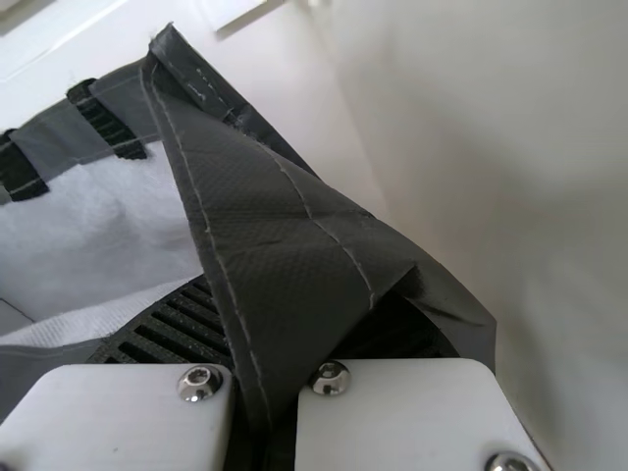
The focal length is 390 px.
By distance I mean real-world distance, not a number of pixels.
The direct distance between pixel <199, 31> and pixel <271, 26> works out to 5.4 cm.
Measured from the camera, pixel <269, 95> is 31.6 cm away.
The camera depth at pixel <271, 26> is 29.3 cm.
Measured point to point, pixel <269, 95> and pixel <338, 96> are 5.7 cm apart.
